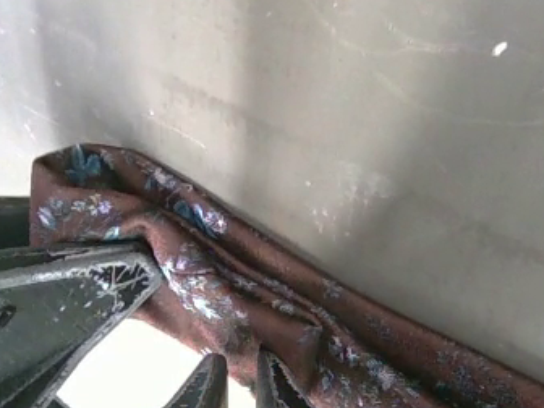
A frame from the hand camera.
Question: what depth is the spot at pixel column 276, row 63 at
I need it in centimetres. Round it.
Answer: 12 centimetres

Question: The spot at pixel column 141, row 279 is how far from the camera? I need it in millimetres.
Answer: 152 millimetres

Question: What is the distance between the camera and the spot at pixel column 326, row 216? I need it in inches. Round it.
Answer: 5 inches

